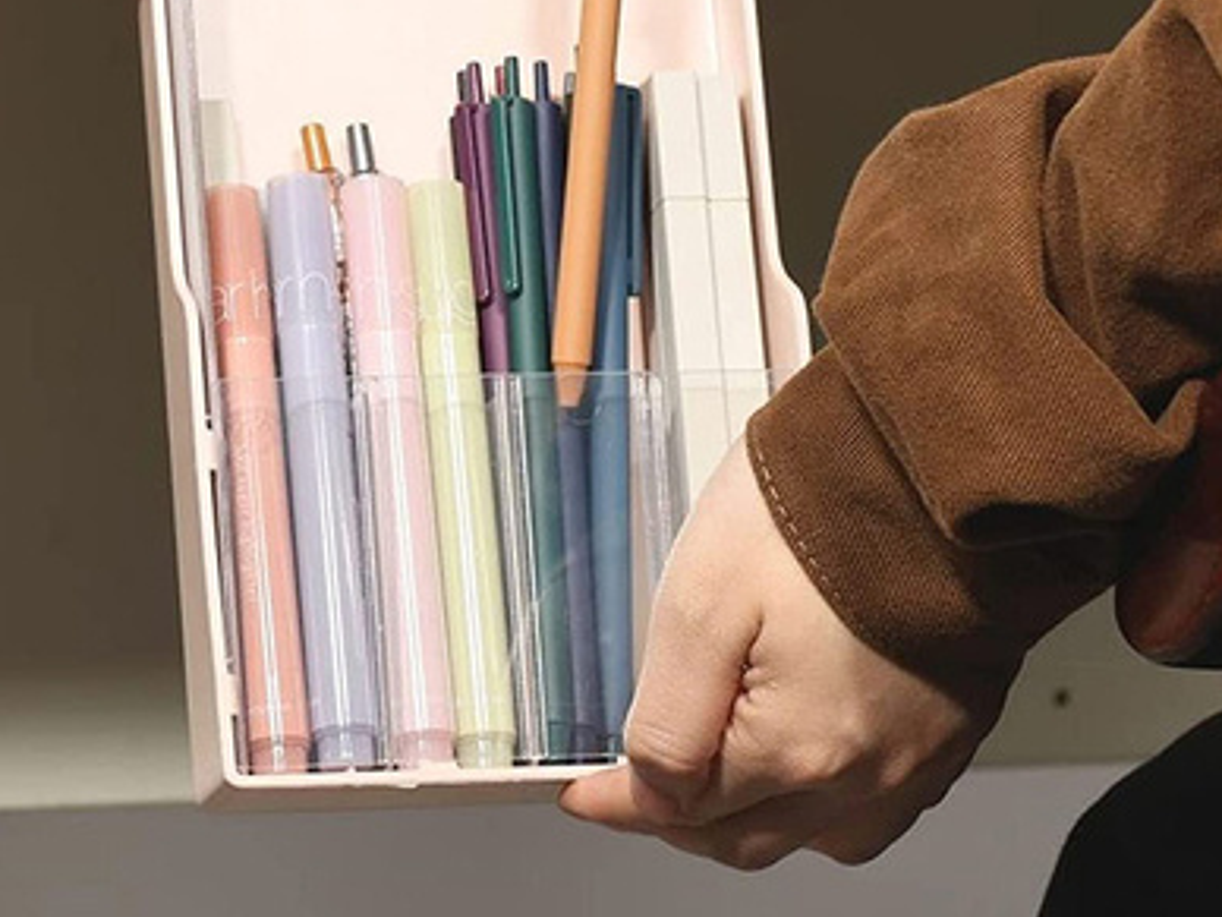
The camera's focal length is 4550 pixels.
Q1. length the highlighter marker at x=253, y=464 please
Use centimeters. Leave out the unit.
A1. 13.3

